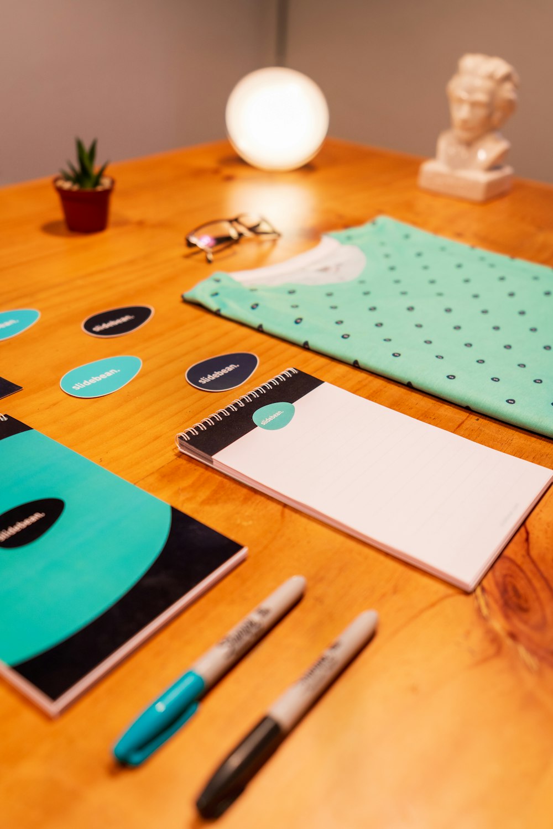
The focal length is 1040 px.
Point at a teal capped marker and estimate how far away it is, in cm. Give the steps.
Pixel: (203, 676)
Edge pixels: (119, 759), (302, 577)
Size in the image = √((302 - 119)² + (759 - 577)²) = 258 px
Real size ≈ 11.0 cm
Distance = focal length · real size / size in the image = 1040 · 11.0 / 258 = 44.3 cm
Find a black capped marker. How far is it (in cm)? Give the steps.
Pixel: (282, 718)
Edge pixels: (201, 814), (375, 612)
Size in the image = √((375 - 201)² + (814 - 612)²) = 267 px
Real size ≈ 11.0 cm
Distance = focal length · real size / size in the image = 1040 · 11.0 / 267 = 42.8 cm
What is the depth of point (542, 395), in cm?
60.4
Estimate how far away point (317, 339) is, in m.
0.655
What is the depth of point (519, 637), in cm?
47.2
